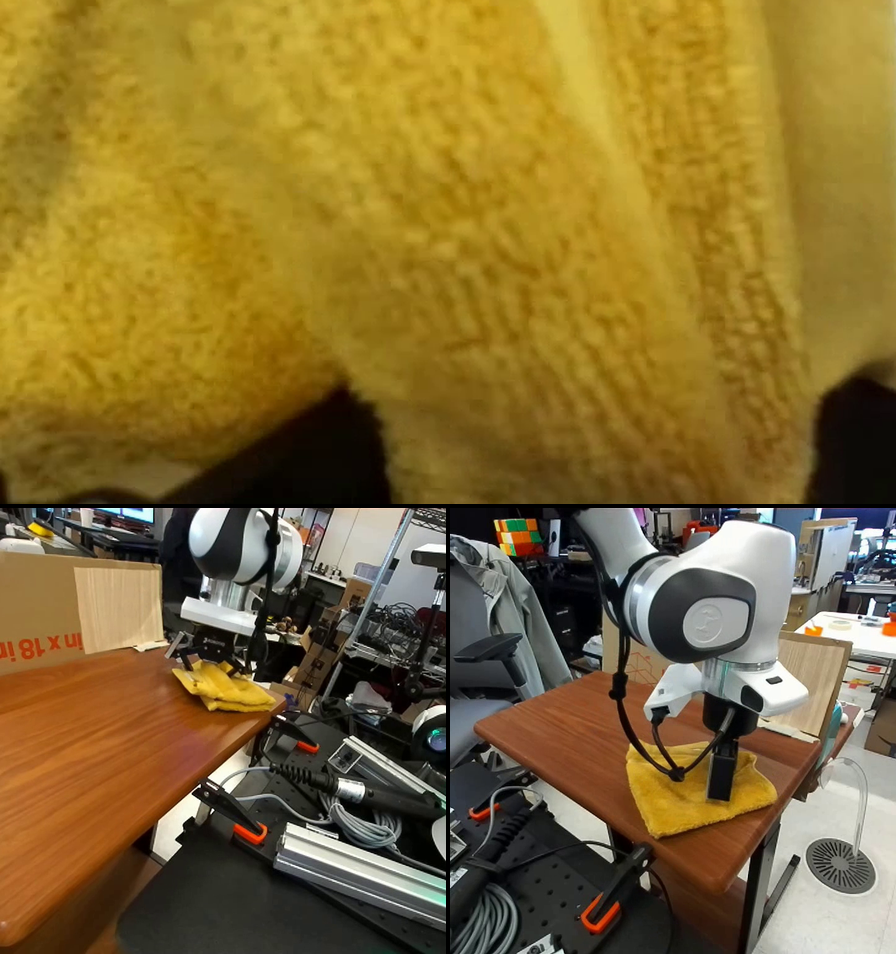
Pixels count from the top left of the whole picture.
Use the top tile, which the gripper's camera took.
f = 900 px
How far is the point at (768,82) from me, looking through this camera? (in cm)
11.4 cm
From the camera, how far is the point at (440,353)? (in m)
0.111 m
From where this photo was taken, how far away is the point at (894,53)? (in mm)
121 mm
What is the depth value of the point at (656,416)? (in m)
0.114 m
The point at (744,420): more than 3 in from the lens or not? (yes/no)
Yes
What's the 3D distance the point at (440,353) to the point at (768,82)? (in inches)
2.1 in
